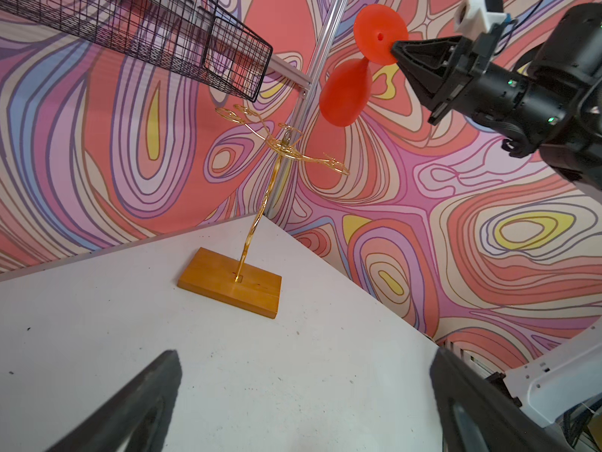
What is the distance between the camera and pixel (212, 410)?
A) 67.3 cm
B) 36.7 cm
B)
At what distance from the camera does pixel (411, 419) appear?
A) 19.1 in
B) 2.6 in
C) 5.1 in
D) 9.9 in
A)
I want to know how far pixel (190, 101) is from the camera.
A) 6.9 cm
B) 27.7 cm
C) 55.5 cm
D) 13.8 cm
C)
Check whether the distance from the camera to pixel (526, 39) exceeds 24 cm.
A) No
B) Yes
B)
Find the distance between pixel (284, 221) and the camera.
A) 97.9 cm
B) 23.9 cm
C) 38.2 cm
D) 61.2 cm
A)
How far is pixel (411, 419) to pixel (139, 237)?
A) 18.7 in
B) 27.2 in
B)
